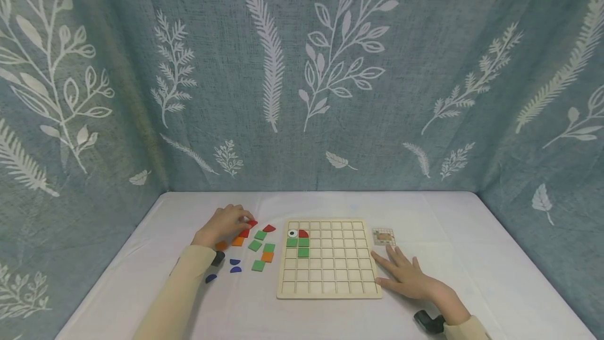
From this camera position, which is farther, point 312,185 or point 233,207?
point 312,185

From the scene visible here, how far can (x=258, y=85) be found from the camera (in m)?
0.475

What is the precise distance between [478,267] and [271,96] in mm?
634

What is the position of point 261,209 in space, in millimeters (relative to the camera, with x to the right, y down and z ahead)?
(-148, 128, 677)

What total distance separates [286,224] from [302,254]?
104mm

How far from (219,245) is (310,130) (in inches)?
15.28

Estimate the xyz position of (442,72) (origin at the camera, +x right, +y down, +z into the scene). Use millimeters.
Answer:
(261, -217, 470)

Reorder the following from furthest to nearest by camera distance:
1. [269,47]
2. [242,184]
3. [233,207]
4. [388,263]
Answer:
1. [242,184]
2. [233,207]
3. [388,263]
4. [269,47]

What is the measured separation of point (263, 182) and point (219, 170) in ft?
0.423

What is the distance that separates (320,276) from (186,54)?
0.569 metres

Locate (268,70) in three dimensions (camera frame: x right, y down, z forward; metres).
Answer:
(-0.085, -0.212, 0.453)

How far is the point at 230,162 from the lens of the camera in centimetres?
63.2

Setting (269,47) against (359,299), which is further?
(359,299)

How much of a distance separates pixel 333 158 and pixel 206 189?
40.9 centimetres

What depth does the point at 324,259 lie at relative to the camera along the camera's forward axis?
1.813 ft

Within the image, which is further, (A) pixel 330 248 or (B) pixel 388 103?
(A) pixel 330 248

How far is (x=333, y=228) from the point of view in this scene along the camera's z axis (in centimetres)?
62.4

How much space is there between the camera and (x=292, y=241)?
0.588 metres

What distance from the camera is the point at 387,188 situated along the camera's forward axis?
2.407ft

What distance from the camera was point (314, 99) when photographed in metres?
0.516

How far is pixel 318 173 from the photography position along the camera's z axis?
693 mm

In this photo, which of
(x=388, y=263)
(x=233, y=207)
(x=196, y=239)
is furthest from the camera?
(x=233, y=207)

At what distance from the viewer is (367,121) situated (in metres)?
0.558
